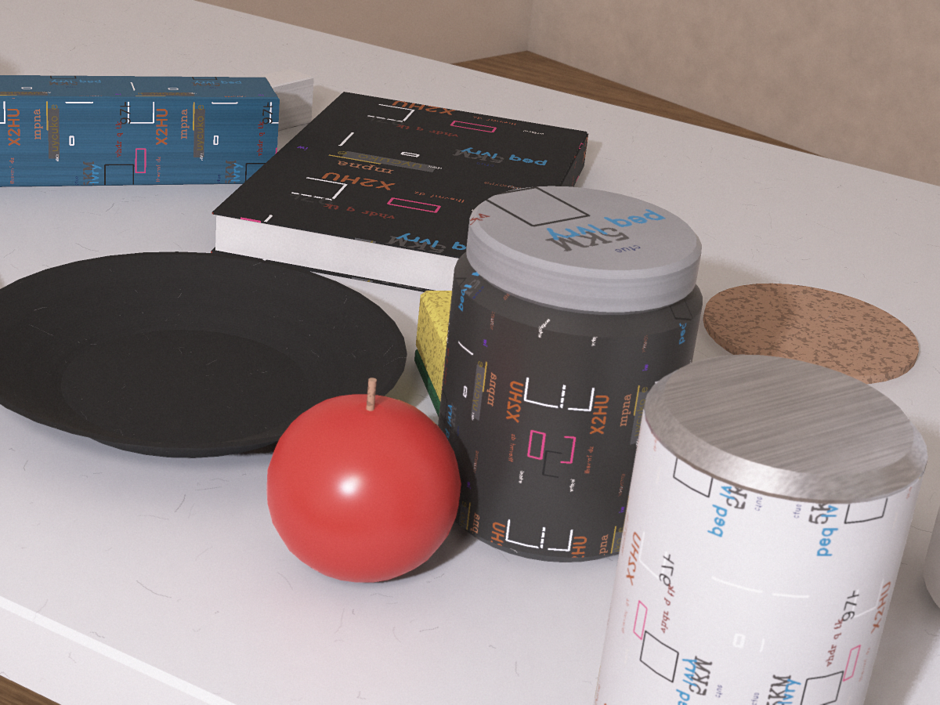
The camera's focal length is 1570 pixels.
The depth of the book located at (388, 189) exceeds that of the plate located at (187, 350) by 14.0 cm.
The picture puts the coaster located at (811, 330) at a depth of 70.1 cm.
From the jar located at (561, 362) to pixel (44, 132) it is 38.2 cm.
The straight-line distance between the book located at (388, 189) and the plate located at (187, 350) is 17.6 cm.
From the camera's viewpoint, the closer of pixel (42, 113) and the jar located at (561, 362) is the jar located at (561, 362).
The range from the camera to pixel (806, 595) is 34.9 cm.
